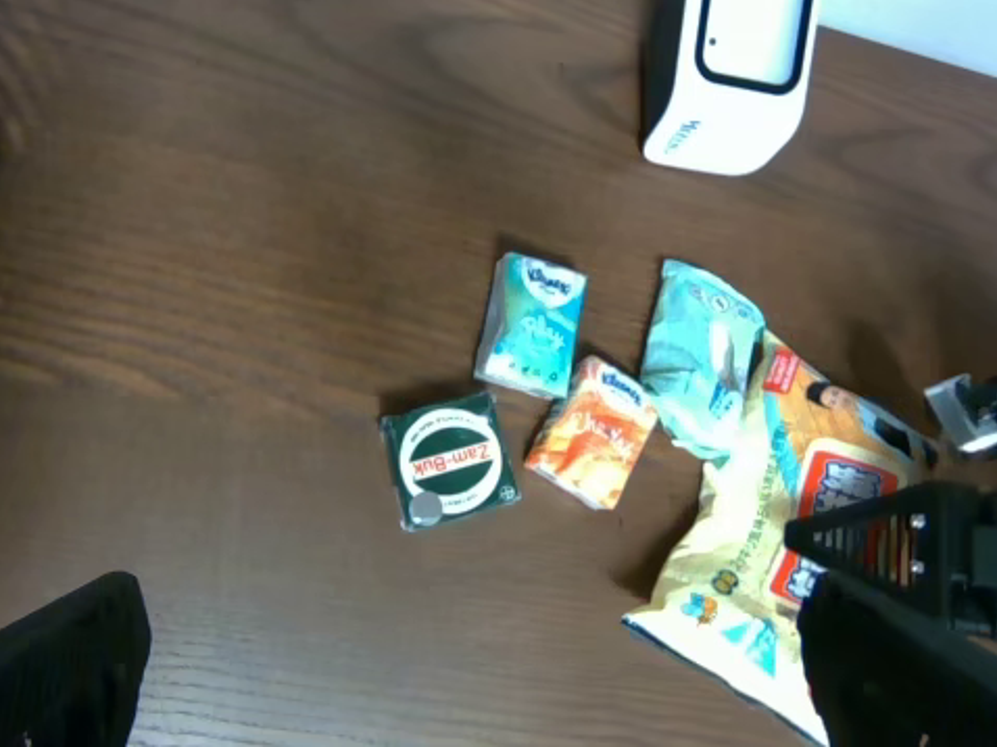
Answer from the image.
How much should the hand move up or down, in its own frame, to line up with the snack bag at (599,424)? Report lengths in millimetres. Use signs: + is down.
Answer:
+120
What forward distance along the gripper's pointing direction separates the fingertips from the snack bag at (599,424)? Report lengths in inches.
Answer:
10.1
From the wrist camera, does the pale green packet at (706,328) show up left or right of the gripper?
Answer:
right
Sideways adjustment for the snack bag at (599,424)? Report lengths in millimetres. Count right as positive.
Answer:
+72
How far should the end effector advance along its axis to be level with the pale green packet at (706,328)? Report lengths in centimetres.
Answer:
30.3
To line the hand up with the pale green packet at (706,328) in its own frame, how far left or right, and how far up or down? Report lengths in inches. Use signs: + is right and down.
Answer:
(+5.5, +3.2)
